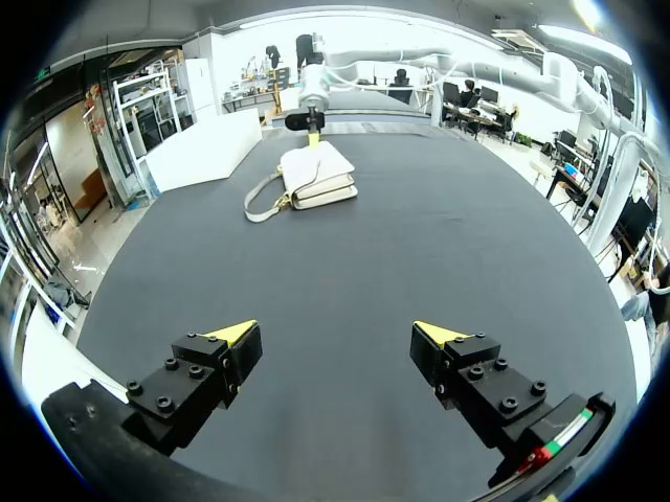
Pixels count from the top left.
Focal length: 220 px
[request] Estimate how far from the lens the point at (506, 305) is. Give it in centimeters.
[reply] about 26.1 cm
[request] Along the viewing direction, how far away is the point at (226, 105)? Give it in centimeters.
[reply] about 399.4 cm
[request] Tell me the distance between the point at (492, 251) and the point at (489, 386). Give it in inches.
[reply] about 15.2 in
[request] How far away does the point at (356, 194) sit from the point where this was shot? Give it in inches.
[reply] about 17.8 in
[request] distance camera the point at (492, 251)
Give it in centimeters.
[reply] about 34.0 cm
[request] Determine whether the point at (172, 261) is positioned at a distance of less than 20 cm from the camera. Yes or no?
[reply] no
